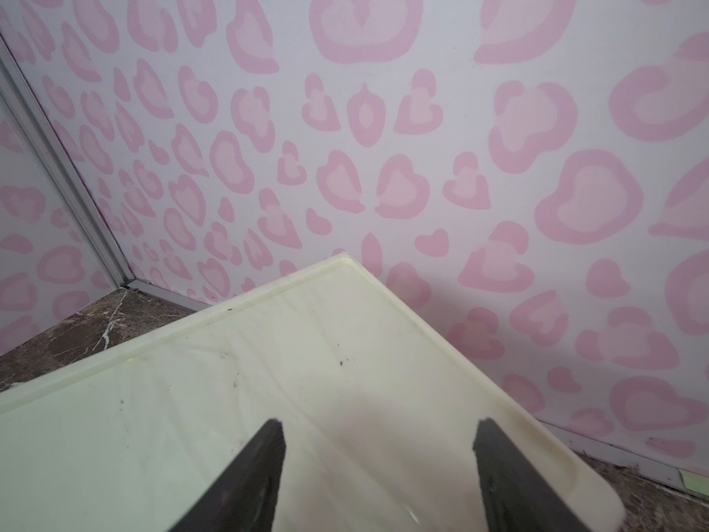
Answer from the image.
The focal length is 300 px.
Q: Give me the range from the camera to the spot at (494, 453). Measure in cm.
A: 7.7cm.
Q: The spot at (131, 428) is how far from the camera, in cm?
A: 14.3cm.
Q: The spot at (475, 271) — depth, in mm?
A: 302mm.
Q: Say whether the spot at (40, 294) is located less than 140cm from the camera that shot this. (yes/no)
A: Yes.
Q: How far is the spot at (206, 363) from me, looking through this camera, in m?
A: 0.173m.
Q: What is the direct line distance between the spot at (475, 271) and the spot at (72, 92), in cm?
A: 62.1cm.
